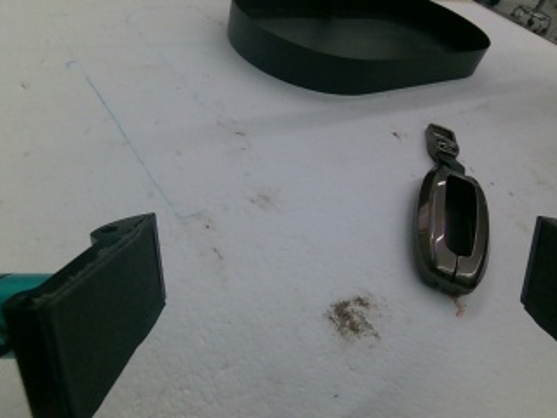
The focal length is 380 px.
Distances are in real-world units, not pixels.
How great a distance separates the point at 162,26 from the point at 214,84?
90 millimetres

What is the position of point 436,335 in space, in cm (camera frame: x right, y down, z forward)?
(7.0, 5.6, 16.2)

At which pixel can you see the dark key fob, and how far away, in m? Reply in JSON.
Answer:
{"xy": [453, 229], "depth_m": 0.194}

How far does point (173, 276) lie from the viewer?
15.8 cm

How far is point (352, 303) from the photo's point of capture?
0.540ft

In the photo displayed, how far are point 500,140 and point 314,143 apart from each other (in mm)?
175

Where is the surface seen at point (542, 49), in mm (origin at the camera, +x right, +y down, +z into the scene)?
(405, -245, 549)

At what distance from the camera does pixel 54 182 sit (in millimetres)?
179

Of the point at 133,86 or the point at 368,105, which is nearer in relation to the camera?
the point at 133,86

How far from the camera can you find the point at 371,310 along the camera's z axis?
0.539ft

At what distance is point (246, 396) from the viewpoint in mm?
131

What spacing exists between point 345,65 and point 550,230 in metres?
0.222

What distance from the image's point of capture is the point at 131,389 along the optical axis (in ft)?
0.414

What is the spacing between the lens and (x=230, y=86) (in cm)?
27.0

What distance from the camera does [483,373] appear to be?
0.503 feet

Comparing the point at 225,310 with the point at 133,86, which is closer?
the point at 225,310

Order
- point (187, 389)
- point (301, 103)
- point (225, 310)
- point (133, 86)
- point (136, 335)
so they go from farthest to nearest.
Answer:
point (301, 103), point (133, 86), point (225, 310), point (187, 389), point (136, 335)

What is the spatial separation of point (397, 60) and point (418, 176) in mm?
111
